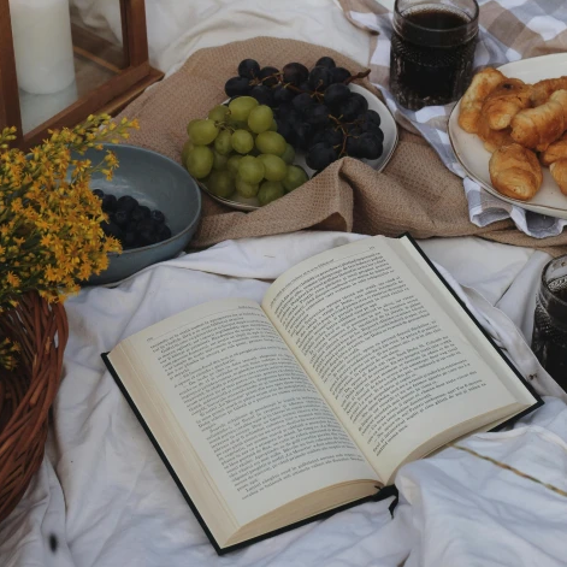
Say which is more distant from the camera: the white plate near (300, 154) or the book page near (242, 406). white plate
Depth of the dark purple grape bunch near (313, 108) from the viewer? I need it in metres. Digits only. 1.43
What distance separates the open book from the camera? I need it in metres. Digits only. 1.23
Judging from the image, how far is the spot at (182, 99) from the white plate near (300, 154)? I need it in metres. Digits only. 0.13
